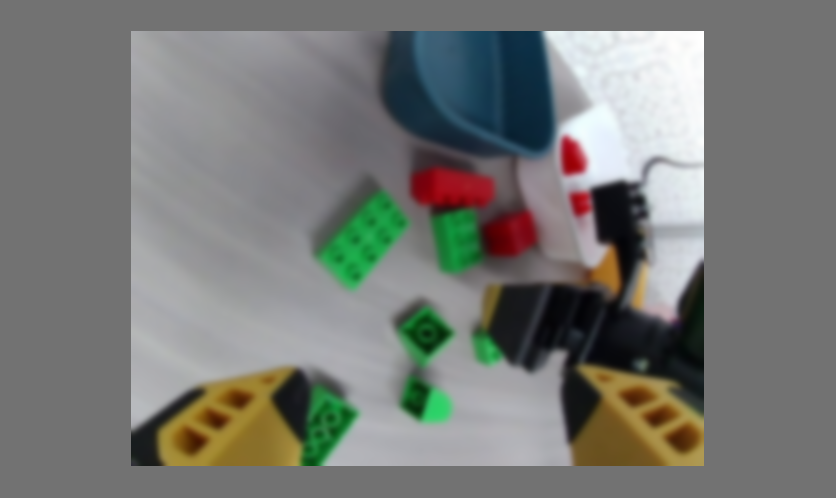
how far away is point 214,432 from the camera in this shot approx. 2 inches
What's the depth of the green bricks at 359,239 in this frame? approx. 8 inches
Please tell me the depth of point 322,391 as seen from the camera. approx. 7 inches
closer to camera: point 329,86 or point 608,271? point 329,86
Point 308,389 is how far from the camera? approx. 4 inches
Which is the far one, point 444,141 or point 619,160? point 619,160
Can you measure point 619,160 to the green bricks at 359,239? approx. 17 inches
